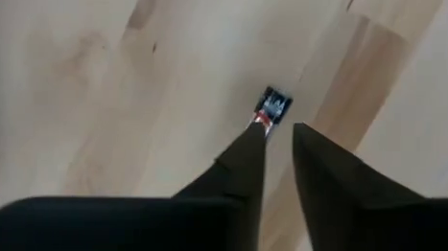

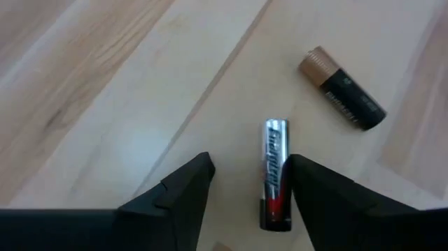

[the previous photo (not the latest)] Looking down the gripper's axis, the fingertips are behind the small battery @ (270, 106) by 0.040 metres.
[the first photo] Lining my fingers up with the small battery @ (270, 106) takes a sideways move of 0.001 metres to the left.
